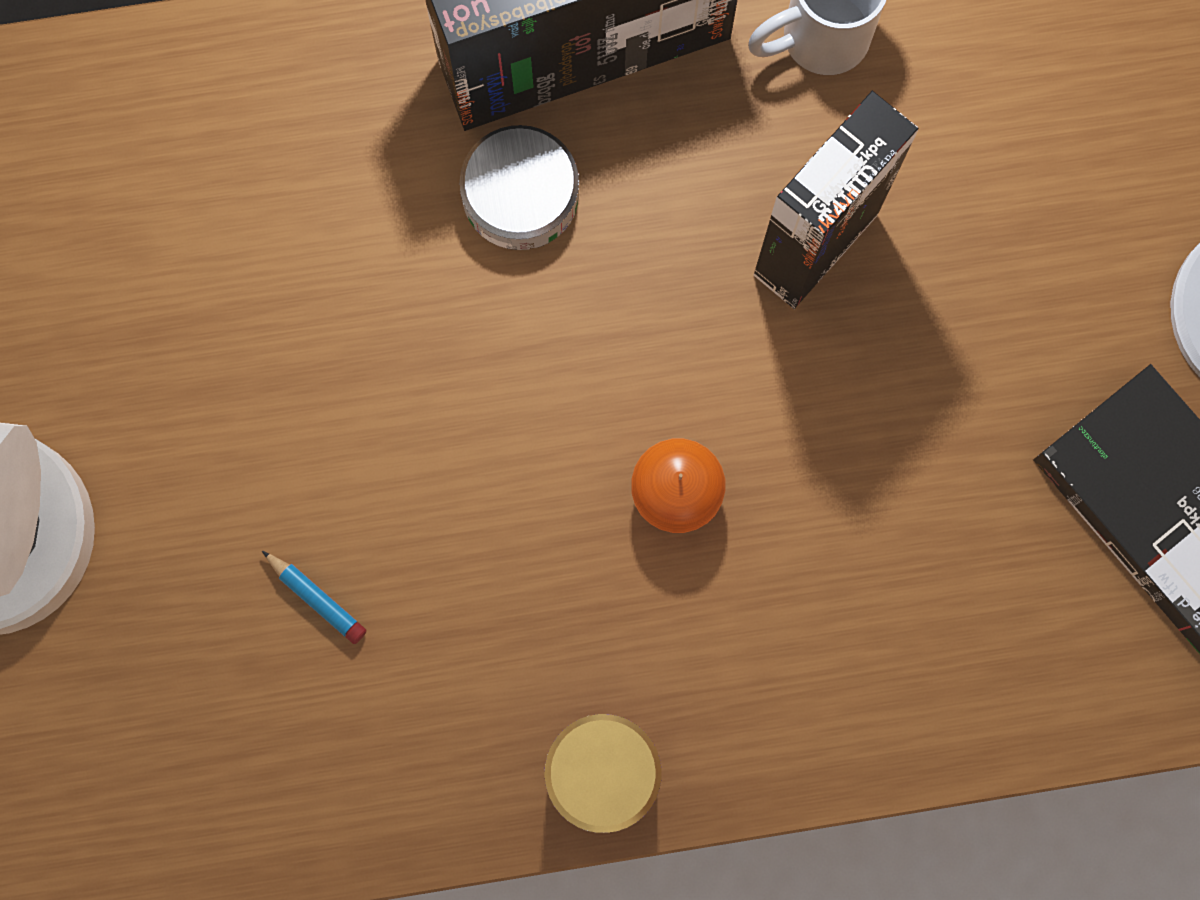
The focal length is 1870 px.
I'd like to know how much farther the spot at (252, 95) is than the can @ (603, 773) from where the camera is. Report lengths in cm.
20
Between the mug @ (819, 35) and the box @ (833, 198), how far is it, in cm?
20
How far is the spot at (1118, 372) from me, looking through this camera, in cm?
134
